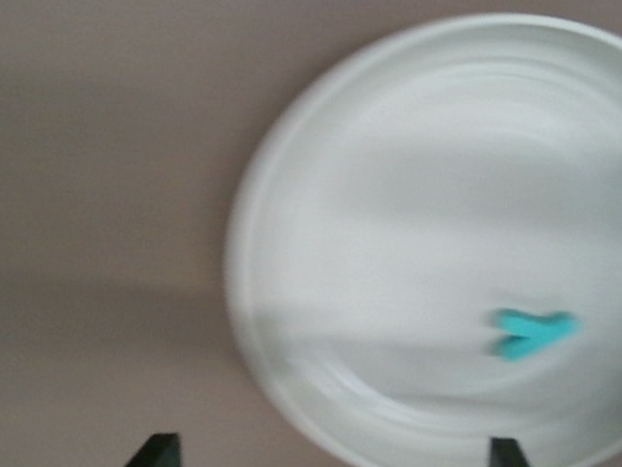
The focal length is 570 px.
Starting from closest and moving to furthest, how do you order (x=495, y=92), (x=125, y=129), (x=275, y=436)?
(x=495, y=92), (x=125, y=129), (x=275, y=436)

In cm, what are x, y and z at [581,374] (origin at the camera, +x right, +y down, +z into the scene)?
(12.2, 6.3, 24.1)

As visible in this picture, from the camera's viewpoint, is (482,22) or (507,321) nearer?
(482,22)

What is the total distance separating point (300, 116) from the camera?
7.94 inches

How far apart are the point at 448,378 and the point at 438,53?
14.2 centimetres

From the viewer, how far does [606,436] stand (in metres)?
0.235

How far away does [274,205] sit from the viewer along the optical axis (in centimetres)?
22.1

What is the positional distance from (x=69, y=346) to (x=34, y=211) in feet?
0.209

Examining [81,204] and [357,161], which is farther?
[81,204]

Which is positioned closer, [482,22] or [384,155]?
[482,22]

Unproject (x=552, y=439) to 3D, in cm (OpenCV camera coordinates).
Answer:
(11.0, 9.4, 24.5)

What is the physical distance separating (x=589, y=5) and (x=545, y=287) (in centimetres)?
11.3

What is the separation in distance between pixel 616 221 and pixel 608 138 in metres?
0.036

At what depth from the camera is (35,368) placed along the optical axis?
0.900 ft

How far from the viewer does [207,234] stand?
0.245 meters

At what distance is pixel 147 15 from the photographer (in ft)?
0.720

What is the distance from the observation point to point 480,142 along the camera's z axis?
21.7cm

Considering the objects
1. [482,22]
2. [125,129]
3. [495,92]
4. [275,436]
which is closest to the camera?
[482,22]

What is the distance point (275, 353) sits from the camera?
239mm

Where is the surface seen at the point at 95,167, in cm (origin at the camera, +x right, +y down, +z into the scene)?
(-8.6, -2.6, 24.0)

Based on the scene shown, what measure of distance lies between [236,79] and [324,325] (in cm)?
10.7

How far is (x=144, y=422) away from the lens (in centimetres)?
27.8

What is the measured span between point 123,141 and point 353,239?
0.100m
